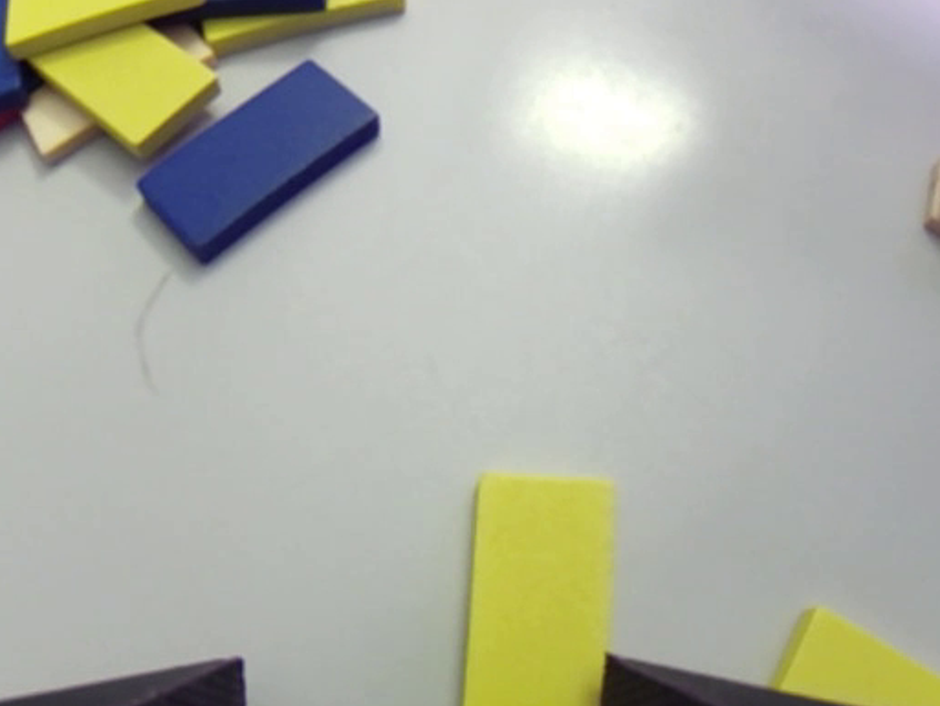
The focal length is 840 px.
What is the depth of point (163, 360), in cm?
13.7
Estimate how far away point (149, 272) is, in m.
0.14
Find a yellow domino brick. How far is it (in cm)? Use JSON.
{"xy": [546, 518], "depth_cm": 12.5}
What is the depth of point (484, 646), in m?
0.12
